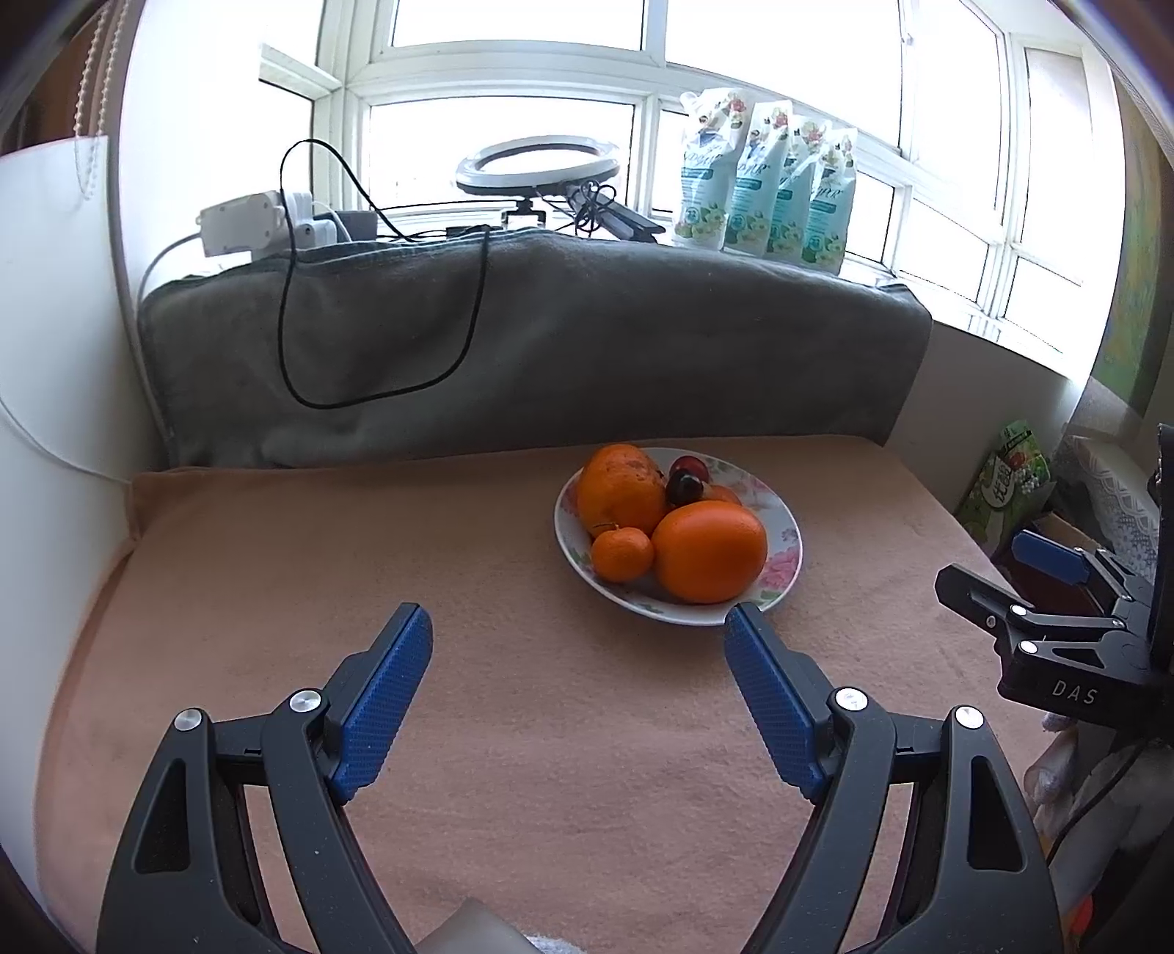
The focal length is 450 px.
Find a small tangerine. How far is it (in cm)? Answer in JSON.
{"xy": [622, 555], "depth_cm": 25.7}
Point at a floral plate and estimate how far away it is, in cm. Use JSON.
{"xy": [777, 565], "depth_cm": 29.0}
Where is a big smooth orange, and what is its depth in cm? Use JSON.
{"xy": [709, 551], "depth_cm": 25.4}
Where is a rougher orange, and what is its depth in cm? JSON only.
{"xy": [621, 487], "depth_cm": 28.3}
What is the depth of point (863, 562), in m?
0.321
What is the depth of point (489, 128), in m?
0.804
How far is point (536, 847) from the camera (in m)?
0.159
